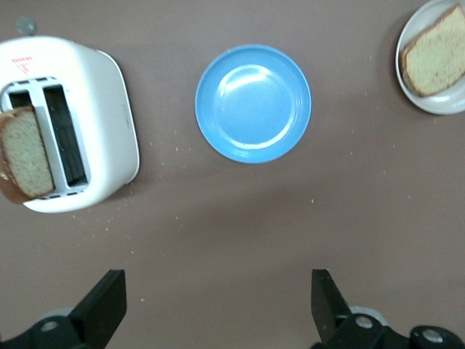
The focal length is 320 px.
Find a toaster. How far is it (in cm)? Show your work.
Pixel: (71, 81)
Edges: (40, 35), (83, 207)
Size in pixels = sqrt((83 - 40)**2 + (207 - 35)**2) = 177 px
Actual size ~ 21.7 cm
Depth = focal length * actual size / size in pixels = 320 * 21.7 / 177 = 39.2 cm
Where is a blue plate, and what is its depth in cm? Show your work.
Pixel: (254, 95)
Edges: (253, 45), (253, 162)
Size in pixels = 162 - 45 = 117 px
Actual size ~ 19.7 cm
Depth = focal length * actual size / size in pixels = 320 * 19.7 / 117 = 53.9 cm
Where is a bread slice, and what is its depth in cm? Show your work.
Pixel: (13, 147)
Edges: (3, 112), (28, 200)
Size in pixels = sqrt((28 - 3)**2 + (200 - 112)**2) = 91 px
Actual size ~ 9.9 cm
Depth = focal length * actual size / size in pixels = 320 * 9.9 / 91 = 34.8 cm
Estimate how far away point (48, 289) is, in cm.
59.3
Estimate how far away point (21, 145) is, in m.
0.35
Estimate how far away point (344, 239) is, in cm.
61.5
